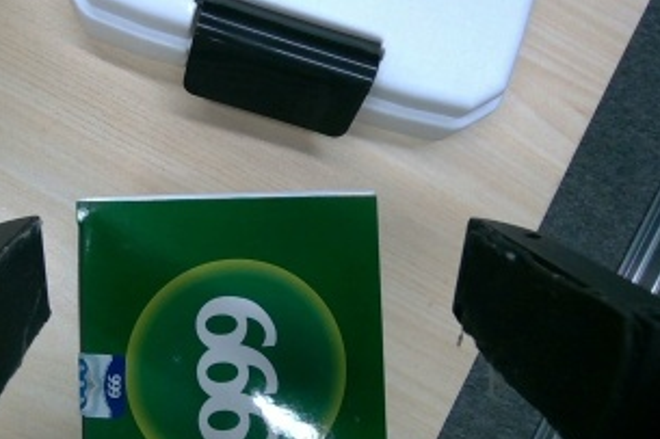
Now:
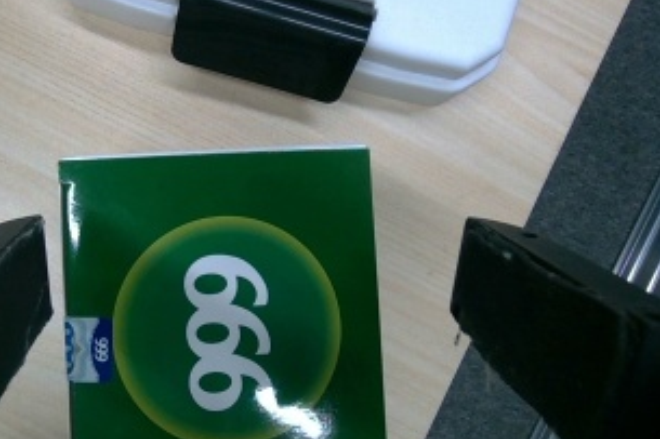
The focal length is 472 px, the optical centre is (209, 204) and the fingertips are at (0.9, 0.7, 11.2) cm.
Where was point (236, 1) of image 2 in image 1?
[249, 38]
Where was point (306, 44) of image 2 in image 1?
[315, 81]
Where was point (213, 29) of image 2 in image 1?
[225, 64]
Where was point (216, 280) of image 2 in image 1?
[227, 321]
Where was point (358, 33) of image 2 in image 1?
[366, 72]
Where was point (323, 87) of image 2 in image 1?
[330, 122]
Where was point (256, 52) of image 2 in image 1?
[266, 87]
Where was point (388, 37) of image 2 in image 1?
[395, 76]
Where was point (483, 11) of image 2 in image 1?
[487, 54]
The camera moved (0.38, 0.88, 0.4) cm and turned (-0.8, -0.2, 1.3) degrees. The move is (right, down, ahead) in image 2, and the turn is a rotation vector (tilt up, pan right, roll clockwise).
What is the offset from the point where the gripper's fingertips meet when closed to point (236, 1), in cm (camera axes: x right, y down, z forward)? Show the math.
In image 1: (249, 38)
Lens distortion: small
Corrected for the turn = (249, 38) rotated by (0.8, 0.2, -1.3) degrees = (247, 30)
Parallax in y = 30 - 1 = 29 px
Pixels from centre = 30 - 204 = -174 px
Depth = (focal length * move down - pixels from centre * move ahead) / parallax = (472 * 0.88 - (-174) * 0.4) / 29 = (415.36 - (-69.6)) / 29 = 484.96 / 29 = 16.7 cm
Right of the camera = (x - centre x) * depth / focal length = (236 - 209) * 16.7 / 472 = 1.0 cm
Down from the camera = (y - centre y) * depth / focal length = (1 - 204) * 16.7 / 472 = -7.2 cm
Offset = (right, down, depth) - fingertips = (1.0, -7.2, 16.7) - (0.9, 0.7, 11.2) = (0.1, -7.9, 5.5) cm
Between the fingers? no
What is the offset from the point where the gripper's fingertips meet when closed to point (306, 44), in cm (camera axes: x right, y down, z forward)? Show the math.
In image 1: (315, 81)
Lens distortion: small
Corrected for the turn = (315, 81) rotated by (0.8, 0.2, -1.3) degrees = (314, 71)
Parallax in y = 71 - 44 = 27 px
Pixels from centre = 71 - 204 = -133 px
Depth = (focal length * move down - pixels from centre * move ahead) / parallax = (472 * 0.88 - (-133) * 0.4) / 27 = (415.36 - (-53.2)) / 27 = 468.56 / 27 = 17.4 cm
Right of the camera = (x - centre x) * depth / focal length = (306 - 209) * 17.4 / 472 = 3.6 cm
Down from the camera = (y - centre y) * depth / focal length = (44 - 204) * 17.4 / 472 = -5.9 cm
Offset = (right, down, depth) - fingertips = (3.6, -5.9, 17.4) - (0.9, 0.7, 11.2) = (2.7, -6.6, 6.2) cm
Between the fingers? no
